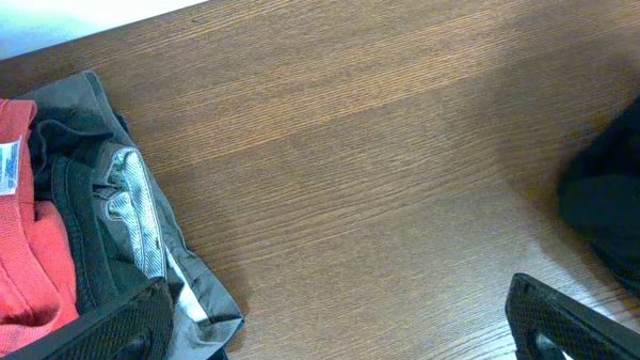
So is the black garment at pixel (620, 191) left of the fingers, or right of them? Right, I think.
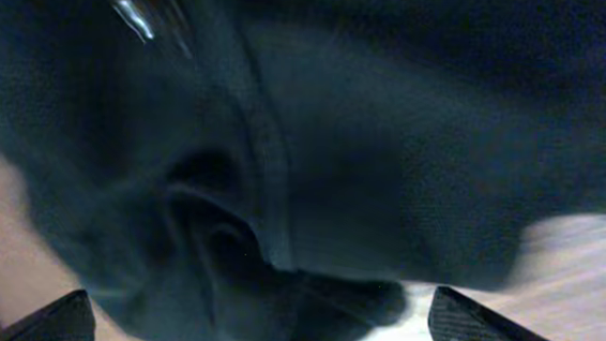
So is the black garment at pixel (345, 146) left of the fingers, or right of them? Right, I think.
